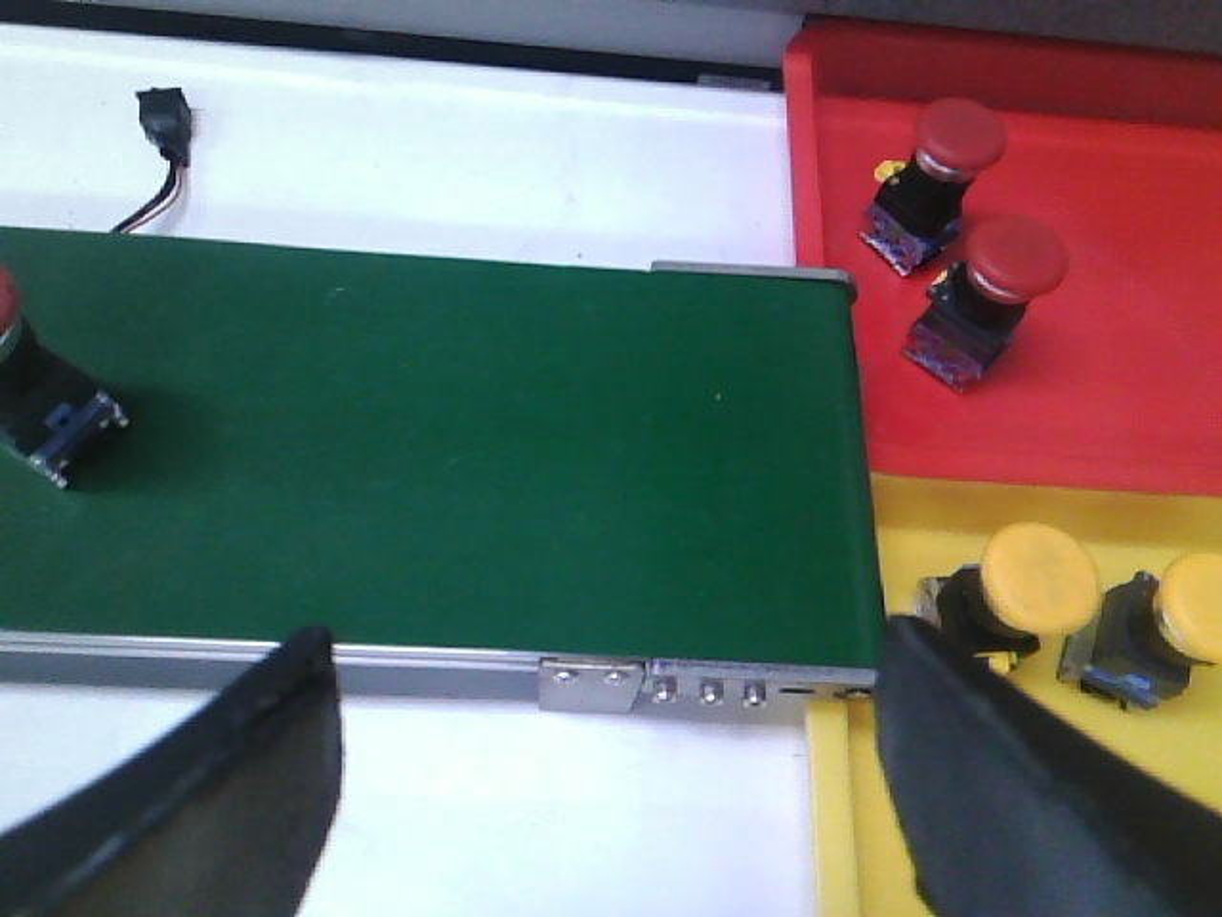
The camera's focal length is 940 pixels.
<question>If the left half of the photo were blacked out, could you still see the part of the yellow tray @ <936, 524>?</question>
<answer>yes</answer>
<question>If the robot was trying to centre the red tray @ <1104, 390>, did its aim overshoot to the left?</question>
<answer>yes</answer>
